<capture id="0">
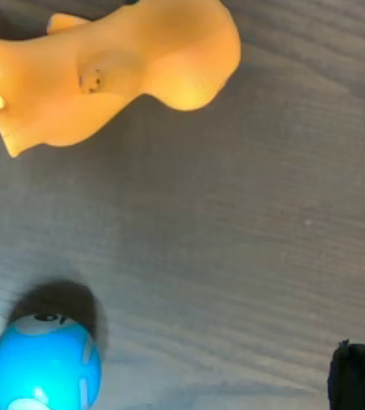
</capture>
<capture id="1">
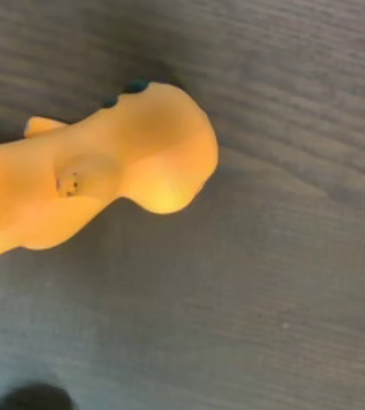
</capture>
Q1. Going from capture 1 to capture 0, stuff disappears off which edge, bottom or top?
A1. top

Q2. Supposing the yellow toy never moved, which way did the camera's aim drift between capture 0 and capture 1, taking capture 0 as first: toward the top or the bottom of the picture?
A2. the top

